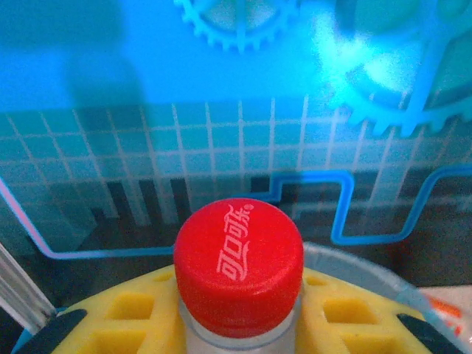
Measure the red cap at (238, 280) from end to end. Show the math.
Actual size ~ 3.5 cm
Endpoints: (238, 198), (238, 337)
Apparent size = 337 - 198 = 139 px
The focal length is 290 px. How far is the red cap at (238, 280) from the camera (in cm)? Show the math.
Distance = focal length * actual size / apparent size = 290 * 3.5 / 139 = 7.3 cm
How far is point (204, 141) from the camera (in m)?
0.352
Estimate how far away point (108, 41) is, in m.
0.282
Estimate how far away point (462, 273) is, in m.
0.535
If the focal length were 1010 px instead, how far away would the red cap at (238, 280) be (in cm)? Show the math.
Distance = focal length * actual size / apparent size = 1010 * 3.5 / 139 = 25.4 cm
